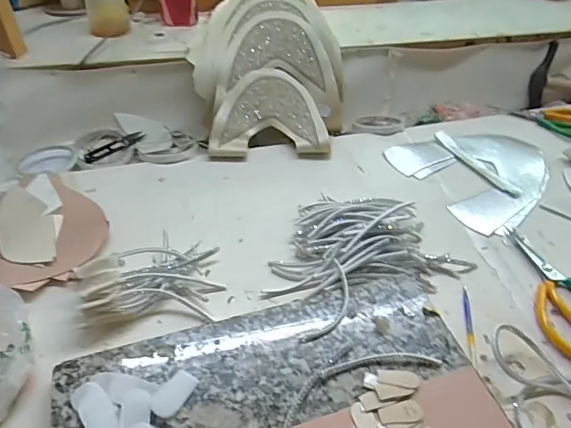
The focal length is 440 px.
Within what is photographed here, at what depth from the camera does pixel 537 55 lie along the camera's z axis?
33.76 inches

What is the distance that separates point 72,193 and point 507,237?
580 mm

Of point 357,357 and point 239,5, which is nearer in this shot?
point 357,357

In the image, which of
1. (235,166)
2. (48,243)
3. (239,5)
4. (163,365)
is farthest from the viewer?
(239,5)

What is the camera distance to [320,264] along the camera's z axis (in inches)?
20.64

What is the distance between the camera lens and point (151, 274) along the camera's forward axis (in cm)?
48.2

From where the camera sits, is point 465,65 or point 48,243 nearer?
point 48,243

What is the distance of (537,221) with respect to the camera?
60.9 cm

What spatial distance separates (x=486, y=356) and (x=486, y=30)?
2.050 ft

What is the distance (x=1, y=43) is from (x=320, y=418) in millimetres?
682

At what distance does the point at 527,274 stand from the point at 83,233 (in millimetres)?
545

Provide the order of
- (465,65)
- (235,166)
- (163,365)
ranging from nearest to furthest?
(163,365)
(235,166)
(465,65)

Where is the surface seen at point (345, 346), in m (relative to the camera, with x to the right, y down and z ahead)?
(0.059, 0.131, 0.434)

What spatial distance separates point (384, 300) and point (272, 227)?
178mm

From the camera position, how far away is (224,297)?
1.636 ft

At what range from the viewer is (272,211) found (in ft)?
1.968

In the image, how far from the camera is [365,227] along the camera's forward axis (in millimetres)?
531

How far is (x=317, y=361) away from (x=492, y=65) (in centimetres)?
68.4

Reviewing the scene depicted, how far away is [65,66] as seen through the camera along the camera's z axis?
0.672 metres

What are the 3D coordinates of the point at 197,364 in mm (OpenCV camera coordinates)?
(-82, 142, 413)

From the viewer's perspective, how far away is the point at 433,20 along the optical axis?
0.845 meters

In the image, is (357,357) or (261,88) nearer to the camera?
(357,357)

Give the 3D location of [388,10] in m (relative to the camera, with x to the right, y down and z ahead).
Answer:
(0.204, -0.405, 0.876)
